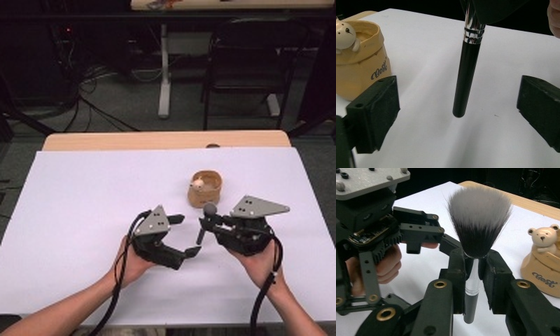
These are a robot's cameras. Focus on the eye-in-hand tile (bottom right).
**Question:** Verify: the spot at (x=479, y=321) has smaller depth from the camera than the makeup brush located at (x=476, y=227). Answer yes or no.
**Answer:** no

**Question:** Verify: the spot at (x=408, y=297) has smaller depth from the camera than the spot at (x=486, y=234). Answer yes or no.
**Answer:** no

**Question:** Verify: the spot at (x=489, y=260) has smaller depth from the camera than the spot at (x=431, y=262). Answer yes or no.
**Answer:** yes

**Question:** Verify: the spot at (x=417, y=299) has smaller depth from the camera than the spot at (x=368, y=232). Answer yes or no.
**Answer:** no

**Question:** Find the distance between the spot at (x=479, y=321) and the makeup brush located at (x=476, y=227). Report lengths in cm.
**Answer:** ~18.2 cm

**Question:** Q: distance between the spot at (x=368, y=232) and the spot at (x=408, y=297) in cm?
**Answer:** Close to 13.8 cm.

